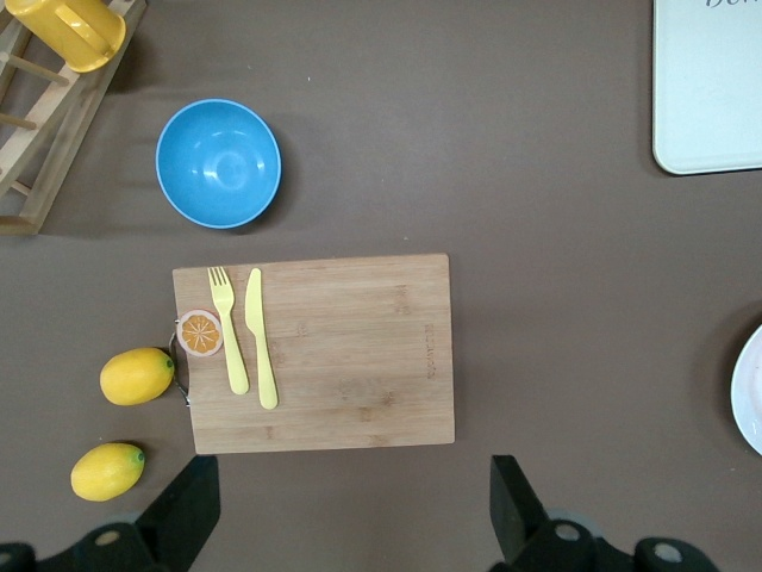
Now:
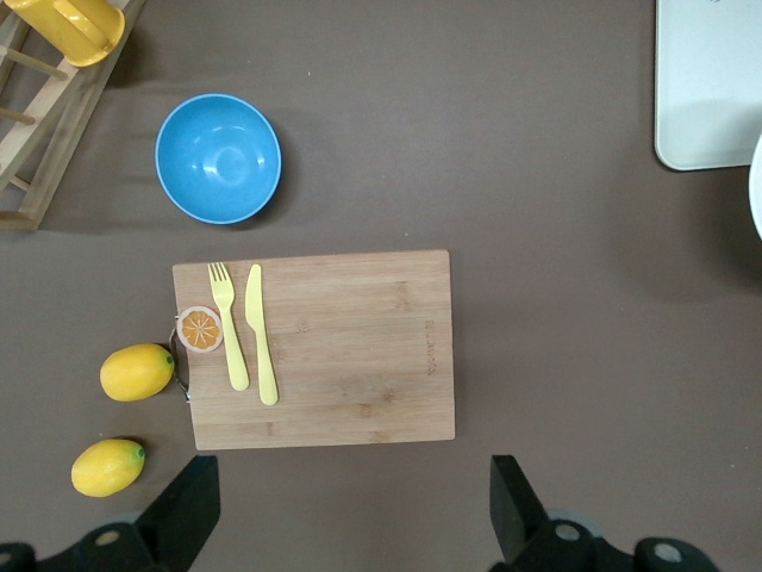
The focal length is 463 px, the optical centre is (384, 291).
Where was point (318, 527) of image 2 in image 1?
[318, 531]
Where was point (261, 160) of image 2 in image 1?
[261, 164]
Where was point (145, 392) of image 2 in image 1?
[145, 396]
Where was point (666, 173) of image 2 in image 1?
[665, 177]
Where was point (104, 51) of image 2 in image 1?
[105, 57]
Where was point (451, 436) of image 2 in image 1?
[451, 440]
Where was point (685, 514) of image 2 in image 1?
[685, 518]
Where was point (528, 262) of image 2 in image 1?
[527, 266]
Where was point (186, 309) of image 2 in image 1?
[186, 313]
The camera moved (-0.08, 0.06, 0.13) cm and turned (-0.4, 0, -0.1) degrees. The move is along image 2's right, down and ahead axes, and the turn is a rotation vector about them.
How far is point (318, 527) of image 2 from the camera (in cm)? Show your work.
Same point in image 1: (318, 531)
Lens distortion: small
With the camera's turn undone = (318, 531) rotated by (0.4, 0, 0.1) degrees = (318, 527)
Disparity in x = 318 - 318 = 0 px, too small to triangulate
Depth ≈ 61.1 cm
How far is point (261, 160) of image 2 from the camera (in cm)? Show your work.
Same point in image 1: (261, 164)
Lens distortion: small
With the camera's turn undone = (261, 164) rotated by (0.4, 0, 0.1) degrees = (261, 160)
Disparity in x = 261 - 261 = 0 px, too small to triangulate
Depth ≈ 52.8 cm
